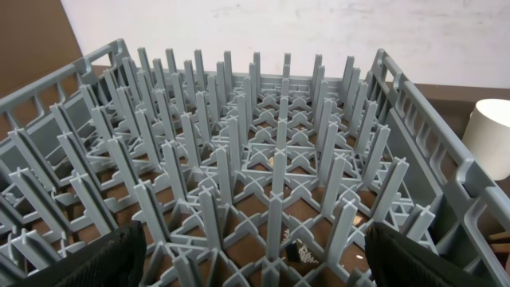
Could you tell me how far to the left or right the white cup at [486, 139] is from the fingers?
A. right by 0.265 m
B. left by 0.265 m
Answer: A
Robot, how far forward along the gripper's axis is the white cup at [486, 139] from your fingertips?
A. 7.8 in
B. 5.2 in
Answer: A
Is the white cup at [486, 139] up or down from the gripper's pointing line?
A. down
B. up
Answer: A
